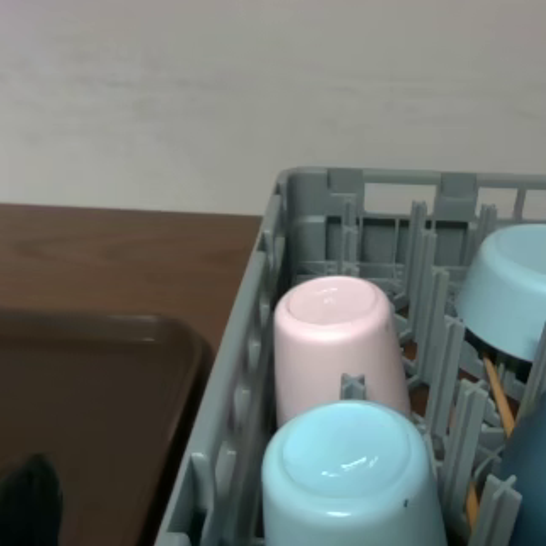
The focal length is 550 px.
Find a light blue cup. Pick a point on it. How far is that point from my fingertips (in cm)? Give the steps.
Where the fingertips would meet: pixel (317, 497), depth ~ 9.5 cm
Light blue cup: pixel (355, 545), depth ~ 16.4 cm
Forward = object depth - fingertip depth = 16.4 - 9.5 = 6.9 cm
Right of the fingertips ~ 1.1 cm
Down from the fingertips ~ 4.0 cm
Total distance = sqrt(forward**2 + right**2 + down**2) = sqrt(6.9**2 + 1.1**2 + 4.0**2) = 8.1 cm
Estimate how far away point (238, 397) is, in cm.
24.2
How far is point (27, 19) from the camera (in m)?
0.54
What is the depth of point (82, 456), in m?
0.31
